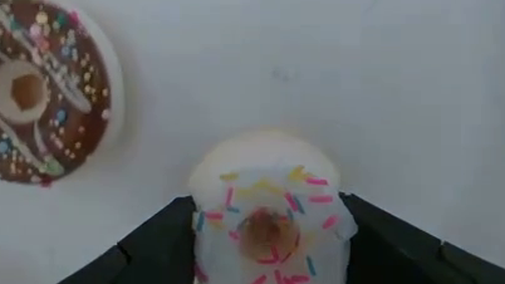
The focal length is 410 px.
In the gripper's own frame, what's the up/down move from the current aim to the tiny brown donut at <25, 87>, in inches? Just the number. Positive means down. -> -1.3
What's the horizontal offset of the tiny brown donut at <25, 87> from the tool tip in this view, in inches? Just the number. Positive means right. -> -2.3
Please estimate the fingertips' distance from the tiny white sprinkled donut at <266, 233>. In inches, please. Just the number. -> 0.8
